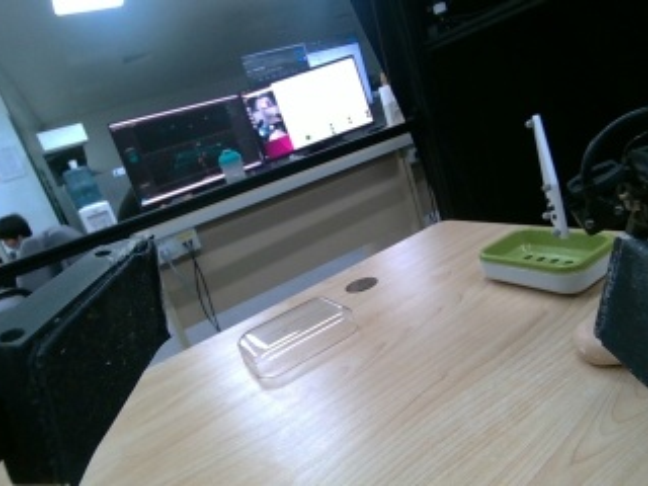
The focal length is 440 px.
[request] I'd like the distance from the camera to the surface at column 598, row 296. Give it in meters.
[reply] Somewhere near 0.422 meters.
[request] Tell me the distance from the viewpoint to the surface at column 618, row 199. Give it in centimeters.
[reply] Roughly 28.3 centimeters.
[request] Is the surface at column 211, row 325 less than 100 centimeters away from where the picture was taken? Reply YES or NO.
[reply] NO.
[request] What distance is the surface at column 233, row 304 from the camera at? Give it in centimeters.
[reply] Roughly 152.0 centimeters from the viewpoint.
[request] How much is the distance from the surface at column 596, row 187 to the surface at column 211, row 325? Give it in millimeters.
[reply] Roughly 1369 millimeters.
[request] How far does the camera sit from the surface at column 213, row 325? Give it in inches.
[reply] That's 58.8 inches.
